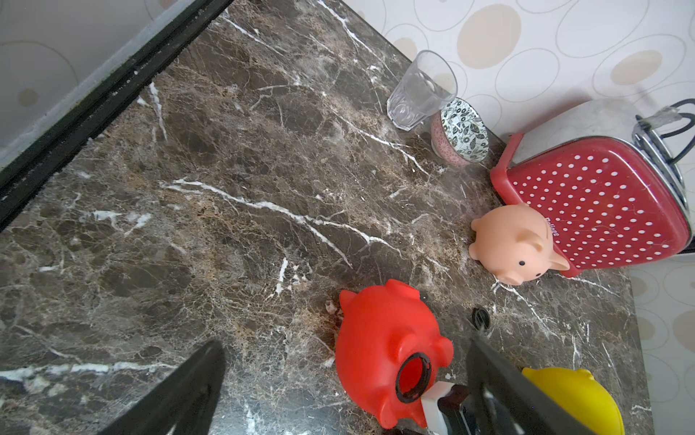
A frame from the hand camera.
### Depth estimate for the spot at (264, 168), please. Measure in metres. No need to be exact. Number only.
0.31

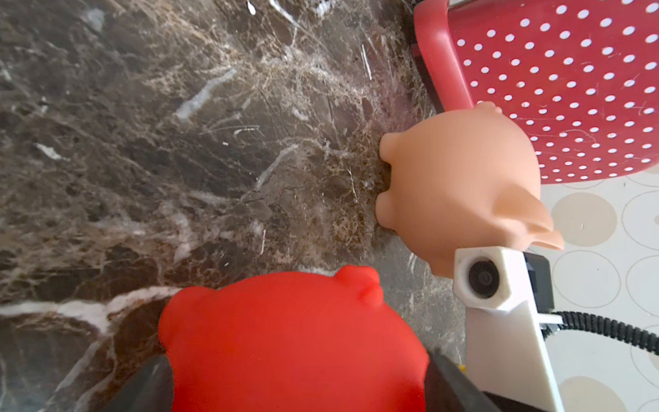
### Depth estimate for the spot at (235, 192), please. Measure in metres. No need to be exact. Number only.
0.17

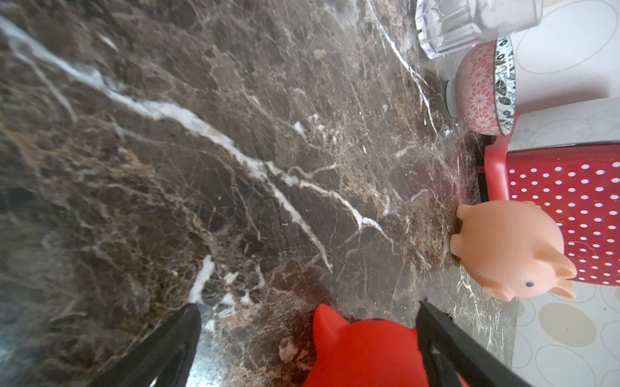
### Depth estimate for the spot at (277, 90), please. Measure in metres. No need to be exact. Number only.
0.13

